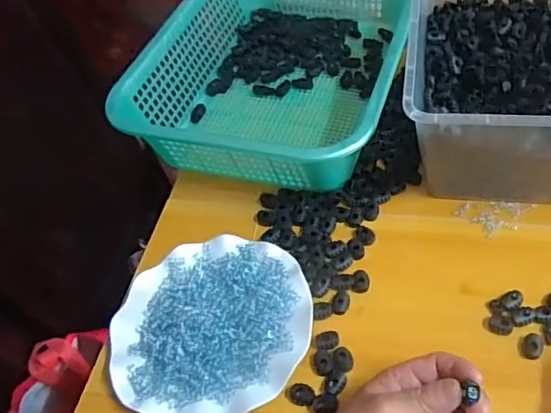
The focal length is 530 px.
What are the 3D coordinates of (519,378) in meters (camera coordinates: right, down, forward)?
(0.212, 0.149, 0.436)

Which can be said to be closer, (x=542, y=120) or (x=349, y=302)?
(x=542, y=120)

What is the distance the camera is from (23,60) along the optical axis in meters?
0.777

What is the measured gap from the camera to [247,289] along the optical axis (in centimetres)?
51.5

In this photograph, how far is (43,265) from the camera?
0.856 m

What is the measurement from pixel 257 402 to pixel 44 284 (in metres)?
0.528

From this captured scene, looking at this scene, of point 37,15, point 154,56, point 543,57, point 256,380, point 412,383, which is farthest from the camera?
point 37,15

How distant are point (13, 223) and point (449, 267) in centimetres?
61.0

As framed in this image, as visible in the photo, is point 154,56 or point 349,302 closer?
point 349,302

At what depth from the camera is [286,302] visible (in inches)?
19.60

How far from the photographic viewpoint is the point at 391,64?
1.821 feet

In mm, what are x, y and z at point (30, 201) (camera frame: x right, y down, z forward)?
(-349, -8, 819)

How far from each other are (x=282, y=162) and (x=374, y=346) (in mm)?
210

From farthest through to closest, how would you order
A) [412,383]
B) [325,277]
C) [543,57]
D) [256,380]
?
[543,57]
[325,277]
[256,380]
[412,383]

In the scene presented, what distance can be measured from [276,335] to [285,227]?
12.9 cm

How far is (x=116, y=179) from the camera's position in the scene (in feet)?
3.173

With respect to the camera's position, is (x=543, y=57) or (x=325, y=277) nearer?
(x=325, y=277)

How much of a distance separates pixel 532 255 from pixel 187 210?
38.4cm

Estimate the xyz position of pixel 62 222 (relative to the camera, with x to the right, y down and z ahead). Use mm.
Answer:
(-328, 25, 877)

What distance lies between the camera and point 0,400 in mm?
811

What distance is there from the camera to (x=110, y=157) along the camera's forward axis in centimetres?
95.1

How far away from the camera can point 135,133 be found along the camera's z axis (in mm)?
590

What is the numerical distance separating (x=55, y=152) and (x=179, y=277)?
418mm
